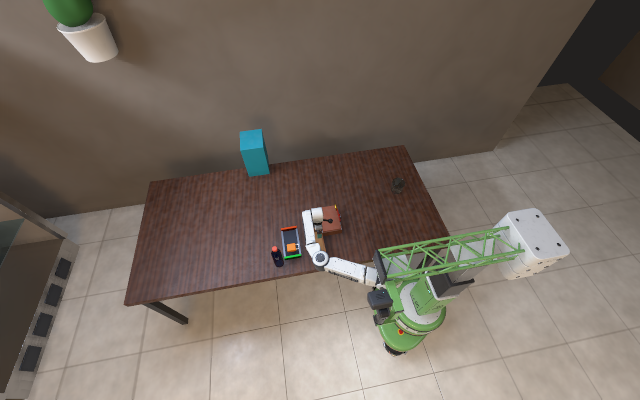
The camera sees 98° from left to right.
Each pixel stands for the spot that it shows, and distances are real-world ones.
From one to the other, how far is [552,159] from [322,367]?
3.77 metres

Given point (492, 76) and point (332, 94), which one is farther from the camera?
point (492, 76)

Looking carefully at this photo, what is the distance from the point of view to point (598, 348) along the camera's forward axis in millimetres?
2365

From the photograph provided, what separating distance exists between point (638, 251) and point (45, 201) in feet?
20.38

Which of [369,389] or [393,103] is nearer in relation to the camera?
[369,389]

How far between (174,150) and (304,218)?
5.813 feet

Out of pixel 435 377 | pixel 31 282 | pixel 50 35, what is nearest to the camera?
pixel 50 35

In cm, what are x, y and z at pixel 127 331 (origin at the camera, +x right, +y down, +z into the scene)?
(-171.9, 117.4, 249.6)

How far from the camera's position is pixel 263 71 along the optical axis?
227.2cm

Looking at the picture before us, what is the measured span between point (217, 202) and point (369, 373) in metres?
1.87

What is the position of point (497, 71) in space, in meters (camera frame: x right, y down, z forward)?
(1.710, -1.238, 2.693)

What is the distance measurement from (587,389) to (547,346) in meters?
0.35

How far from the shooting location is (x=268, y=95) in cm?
245.4

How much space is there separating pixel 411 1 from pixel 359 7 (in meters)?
0.39

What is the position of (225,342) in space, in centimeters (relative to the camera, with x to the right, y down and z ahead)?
(-82.3, 124.0, 243.3)

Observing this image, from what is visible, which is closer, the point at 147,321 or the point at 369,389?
the point at 369,389

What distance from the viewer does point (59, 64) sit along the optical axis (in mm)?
1964

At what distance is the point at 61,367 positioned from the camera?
7.684ft

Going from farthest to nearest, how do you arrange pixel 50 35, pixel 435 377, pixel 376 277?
pixel 435 377, pixel 50 35, pixel 376 277

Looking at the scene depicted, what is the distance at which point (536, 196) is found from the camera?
327.6 centimetres

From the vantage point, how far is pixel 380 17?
210.2cm

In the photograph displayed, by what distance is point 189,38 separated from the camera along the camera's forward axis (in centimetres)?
198.2

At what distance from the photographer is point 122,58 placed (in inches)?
79.00
